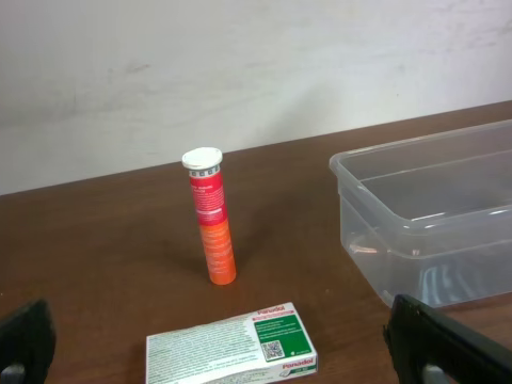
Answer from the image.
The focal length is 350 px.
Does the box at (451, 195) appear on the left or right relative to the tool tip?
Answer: Confirmed: right.
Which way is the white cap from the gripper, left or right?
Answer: The white cap? left.
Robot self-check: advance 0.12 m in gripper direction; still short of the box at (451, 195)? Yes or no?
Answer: Yes
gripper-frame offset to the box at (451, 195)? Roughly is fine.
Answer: Move 0.25 m to the right, 0.10 m down and 0.27 m forward.
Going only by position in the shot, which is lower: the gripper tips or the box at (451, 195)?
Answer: The gripper tips are lower in the shot.
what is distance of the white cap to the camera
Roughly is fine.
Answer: Its depth is about 0.28 m.
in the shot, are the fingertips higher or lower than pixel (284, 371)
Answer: In the shot, the fingertips appear higher than pixel (284, 371).
